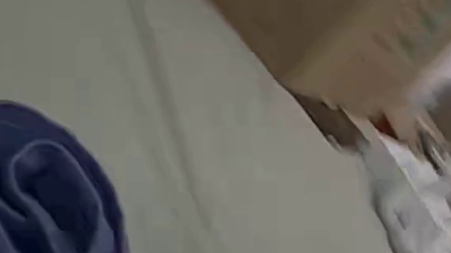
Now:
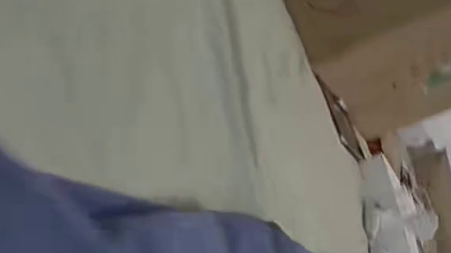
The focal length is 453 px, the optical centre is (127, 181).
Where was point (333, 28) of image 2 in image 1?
[289, 42]
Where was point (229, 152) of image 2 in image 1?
[171, 237]
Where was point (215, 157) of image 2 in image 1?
[154, 249]
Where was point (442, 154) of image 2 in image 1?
out of view
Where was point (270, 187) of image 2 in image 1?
[229, 247]
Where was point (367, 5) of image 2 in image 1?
[312, 6]
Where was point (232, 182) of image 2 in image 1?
out of view
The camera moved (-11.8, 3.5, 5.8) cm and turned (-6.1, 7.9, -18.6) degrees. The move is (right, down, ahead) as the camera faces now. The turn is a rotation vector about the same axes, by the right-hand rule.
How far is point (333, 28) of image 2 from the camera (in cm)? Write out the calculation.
In image 1: (289, 42)
Lens distortion: too large to triangulate
Estimated depth ~ 86.3 cm
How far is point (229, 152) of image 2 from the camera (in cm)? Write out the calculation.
In image 1: (171, 237)
Lens distortion: small
Corrected for the turn = (171, 237) rotated by (6.1, -7.9, 18.6) degrees = (97, 190)
Parallax in x = 97 - 229 = -132 px
Pixels from centre = 97 - 127 = -30 px
Depth = (focal length * move right - pixels from centre * move ahead) / parallax = (453 * (-11.8) - (-30) * 5.8) / (-132) = (-5345.4 - (-174)) / (-132) = -5171.4 / (-132) = 39.2 cm
